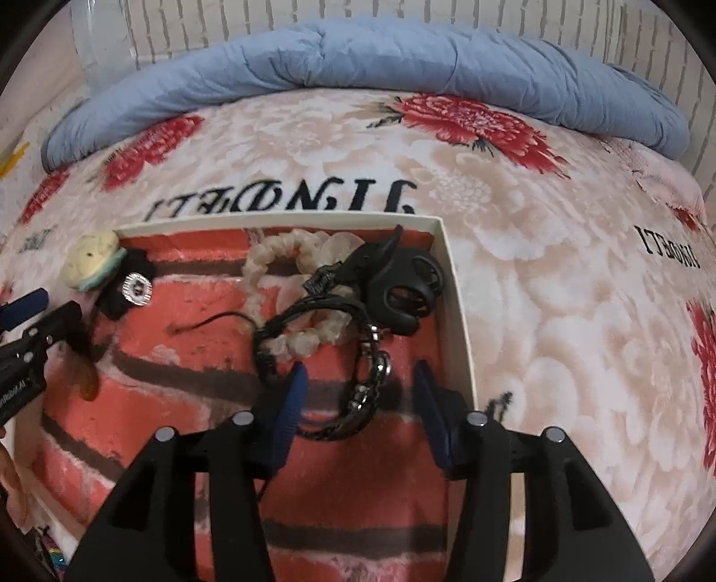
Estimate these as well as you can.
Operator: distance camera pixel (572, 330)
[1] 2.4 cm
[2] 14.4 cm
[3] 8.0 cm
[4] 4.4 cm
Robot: [2] 14.4 cm
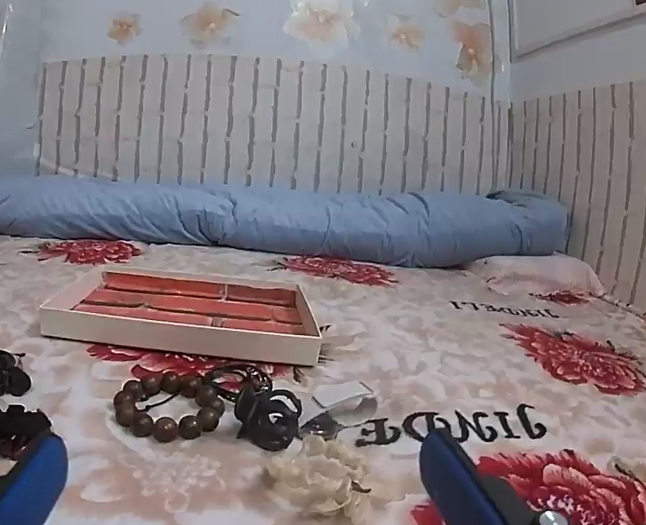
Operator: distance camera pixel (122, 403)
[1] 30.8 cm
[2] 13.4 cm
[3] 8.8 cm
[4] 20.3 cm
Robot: [1] 30.8 cm
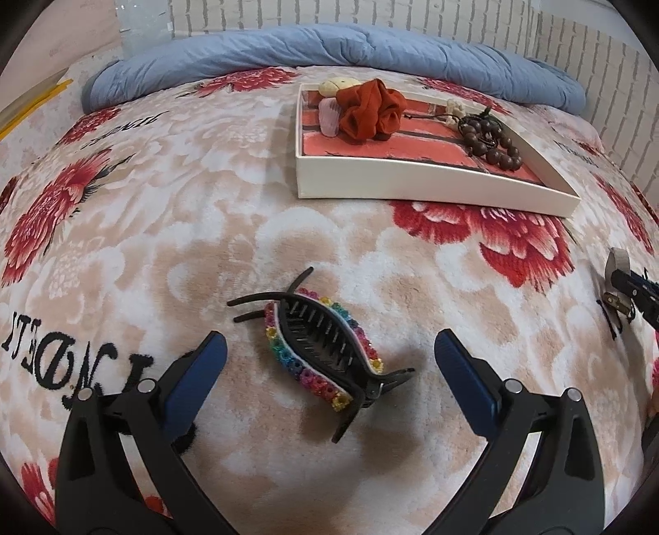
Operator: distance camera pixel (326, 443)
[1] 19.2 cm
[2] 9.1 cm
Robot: [2] 9.1 cm
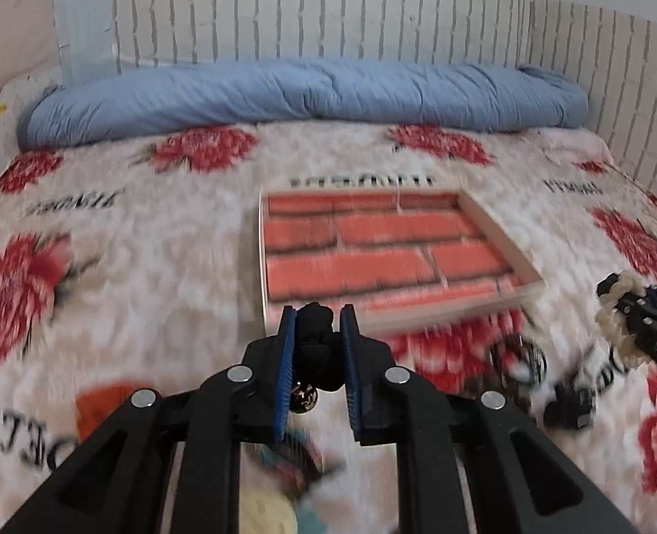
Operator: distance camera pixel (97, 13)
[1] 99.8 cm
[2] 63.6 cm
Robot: [2] 63.6 cm
